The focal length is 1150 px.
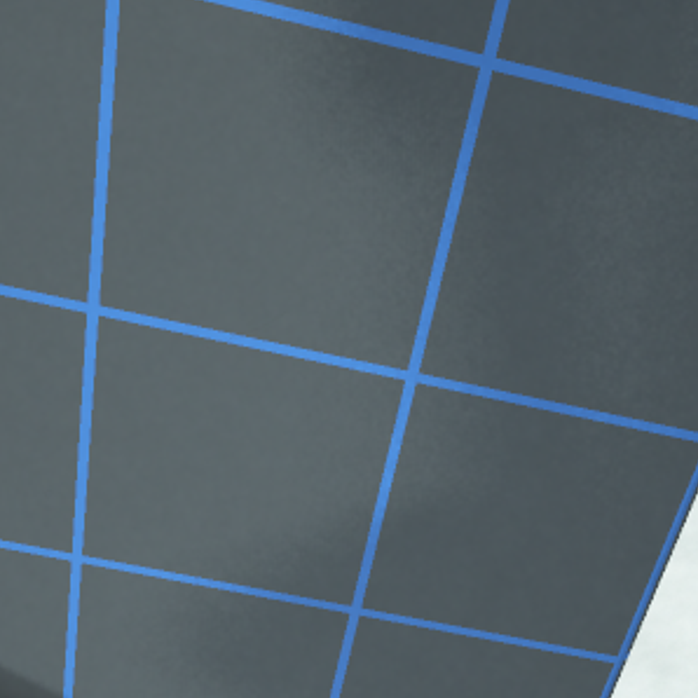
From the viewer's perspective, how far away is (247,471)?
0.176 metres

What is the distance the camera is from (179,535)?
7.19 inches

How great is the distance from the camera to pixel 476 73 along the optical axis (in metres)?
0.144

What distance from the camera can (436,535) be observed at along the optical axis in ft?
0.583

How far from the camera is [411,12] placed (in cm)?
14.1

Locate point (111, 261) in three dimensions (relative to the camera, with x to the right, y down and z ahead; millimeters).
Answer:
(-32, -12, 161)

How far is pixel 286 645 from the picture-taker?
19.2 cm

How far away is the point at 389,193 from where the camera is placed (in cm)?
15.2

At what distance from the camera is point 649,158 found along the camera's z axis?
0.146 meters

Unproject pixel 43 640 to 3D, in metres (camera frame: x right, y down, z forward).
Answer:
(-0.052, 0.049, 0.196)

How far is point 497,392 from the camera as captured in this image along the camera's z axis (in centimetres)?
16.4
